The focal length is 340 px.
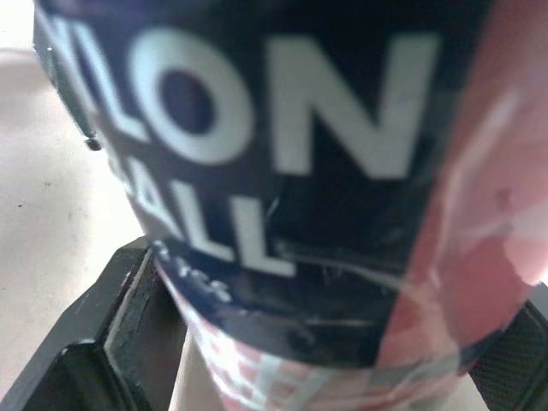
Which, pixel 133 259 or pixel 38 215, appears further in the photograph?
pixel 38 215

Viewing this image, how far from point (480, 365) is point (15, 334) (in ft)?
0.382

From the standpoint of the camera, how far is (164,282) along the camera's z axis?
66 mm

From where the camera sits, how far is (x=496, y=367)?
2.55 inches

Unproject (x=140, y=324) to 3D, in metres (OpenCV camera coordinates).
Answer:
(-0.024, 0.021, 0.059)

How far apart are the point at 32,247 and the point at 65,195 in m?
0.026

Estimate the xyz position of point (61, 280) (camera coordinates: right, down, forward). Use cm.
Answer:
(-6.7, 2.3, 10.4)

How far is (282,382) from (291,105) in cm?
4.5

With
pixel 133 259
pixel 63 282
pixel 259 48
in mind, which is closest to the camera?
pixel 259 48

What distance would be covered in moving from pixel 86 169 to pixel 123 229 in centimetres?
4.4

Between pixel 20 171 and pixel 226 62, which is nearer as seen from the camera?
pixel 226 62

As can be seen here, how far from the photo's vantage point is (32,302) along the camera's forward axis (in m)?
0.098

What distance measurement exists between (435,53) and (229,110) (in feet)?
0.076

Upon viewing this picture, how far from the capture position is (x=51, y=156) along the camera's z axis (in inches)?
5.89

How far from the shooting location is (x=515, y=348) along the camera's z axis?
0.200ft

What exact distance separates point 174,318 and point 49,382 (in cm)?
2.6

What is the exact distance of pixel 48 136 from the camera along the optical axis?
161mm

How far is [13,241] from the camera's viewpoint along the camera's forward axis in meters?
0.115

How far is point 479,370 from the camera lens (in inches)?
2.71

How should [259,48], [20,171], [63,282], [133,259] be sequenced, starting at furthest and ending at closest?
[20,171]
[63,282]
[133,259]
[259,48]

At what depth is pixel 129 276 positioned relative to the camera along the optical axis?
6.3 cm

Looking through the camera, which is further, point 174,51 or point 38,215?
point 38,215

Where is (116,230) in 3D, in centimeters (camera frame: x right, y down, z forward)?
(-5.6, 0.8, 11.8)
